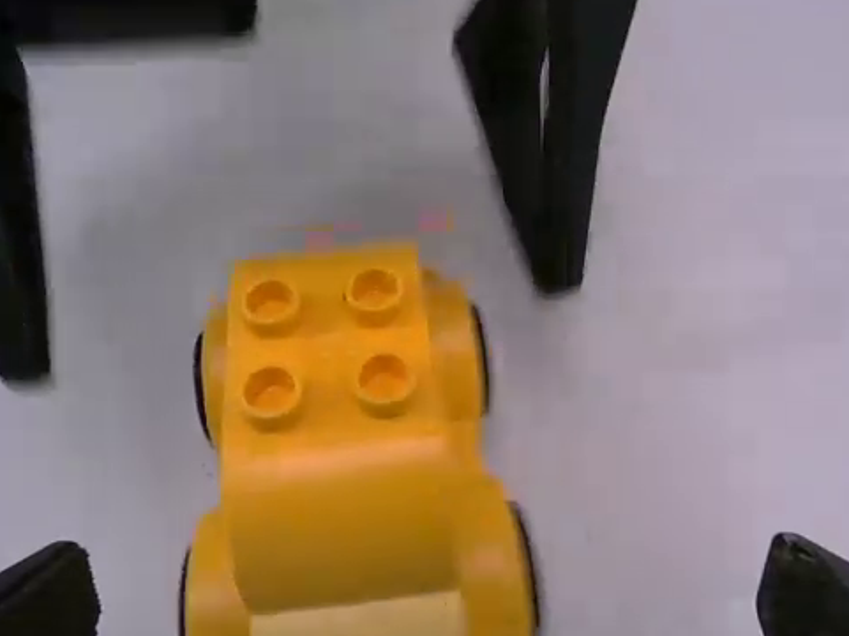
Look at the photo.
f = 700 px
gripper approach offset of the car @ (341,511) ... 0.7 cm
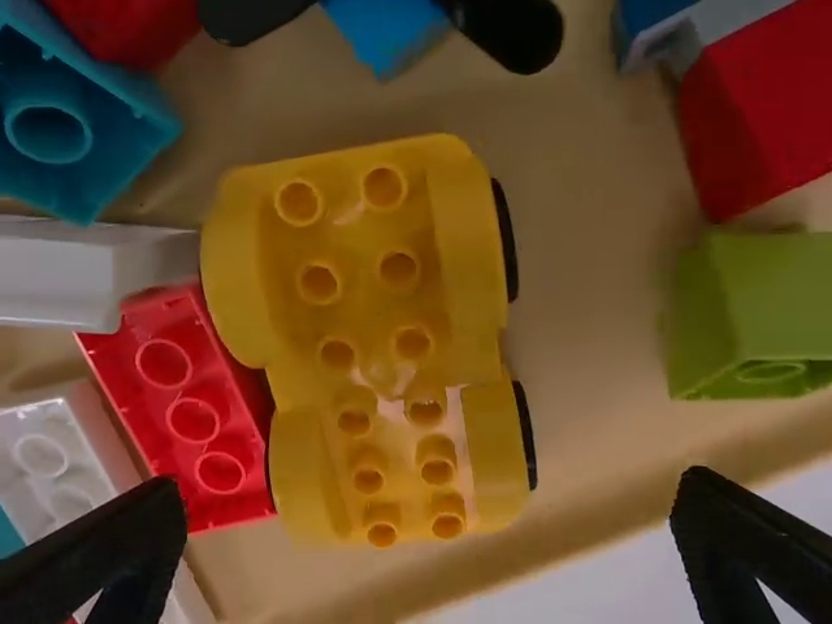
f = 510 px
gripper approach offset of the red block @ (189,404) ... 3.3 cm
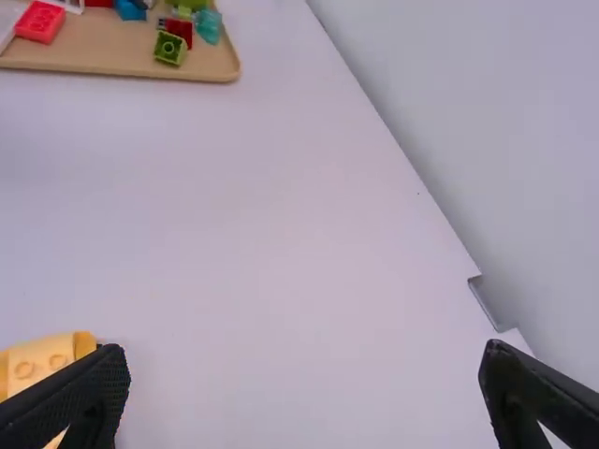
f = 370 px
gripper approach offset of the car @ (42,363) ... 8.3 cm
